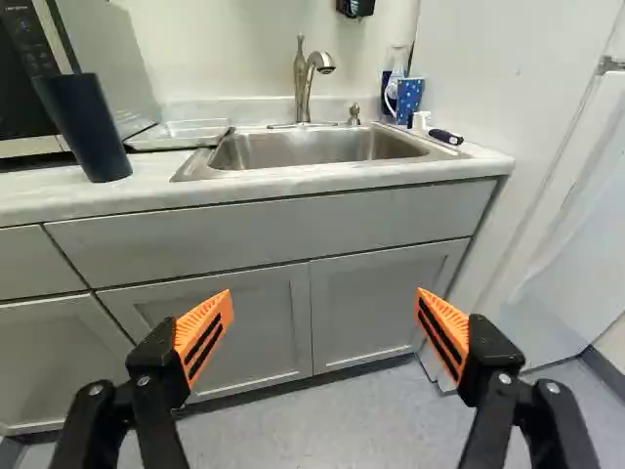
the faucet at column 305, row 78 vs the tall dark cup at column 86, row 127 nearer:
The tall dark cup
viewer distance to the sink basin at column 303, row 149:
84.0 cm
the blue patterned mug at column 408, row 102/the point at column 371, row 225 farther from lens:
The blue patterned mug at column 408, row 102
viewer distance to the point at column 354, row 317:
66.0 cm
